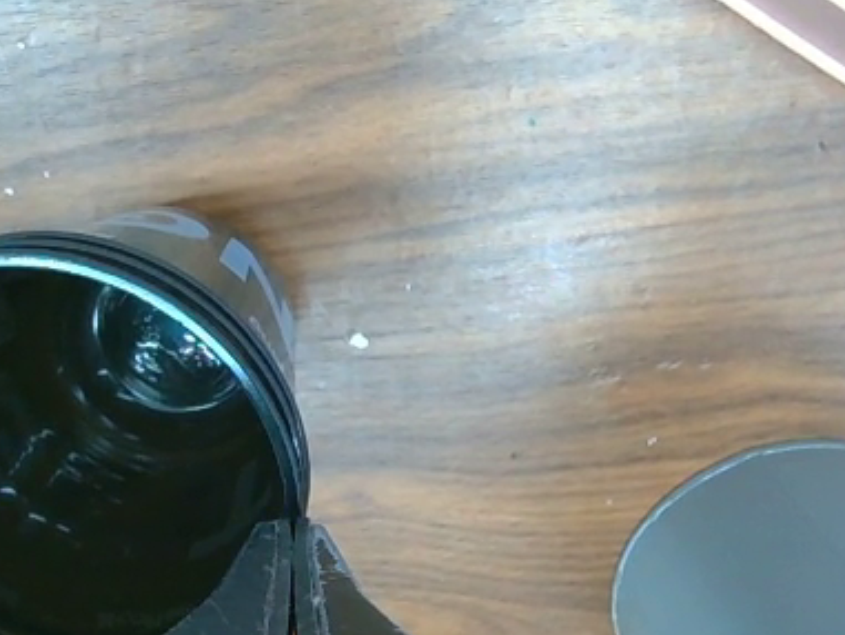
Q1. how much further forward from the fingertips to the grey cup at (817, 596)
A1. 20 millimeters.

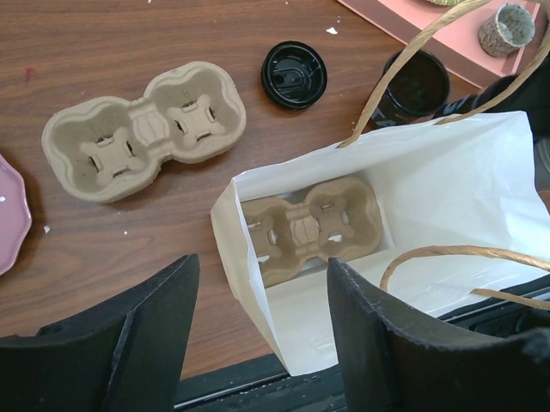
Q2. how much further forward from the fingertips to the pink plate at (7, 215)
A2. 163 millimeters.

